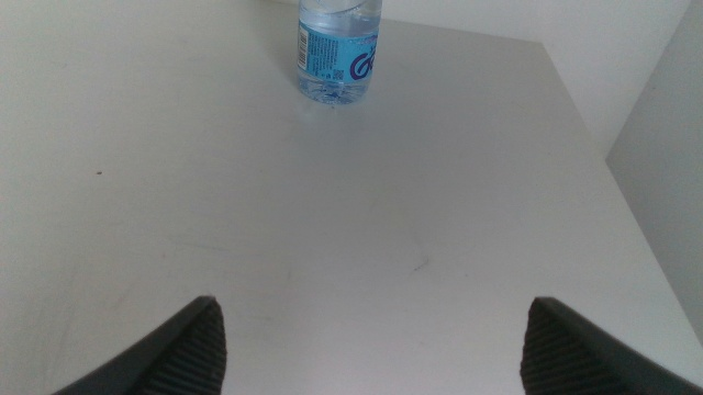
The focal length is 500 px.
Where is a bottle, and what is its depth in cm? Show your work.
Position in the image: (337, 26)
Endpoints: (298, 52), (375, 52)
Size in pixels = 375 − 298 = 77 px
Physical size ≈ 6.3 cm
Depth = focal length × physical size / size in pixels = 500 × 6.3 / 77 = 40.9 cm
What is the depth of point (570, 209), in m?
0.369
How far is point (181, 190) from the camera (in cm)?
32.9
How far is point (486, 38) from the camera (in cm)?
61.8
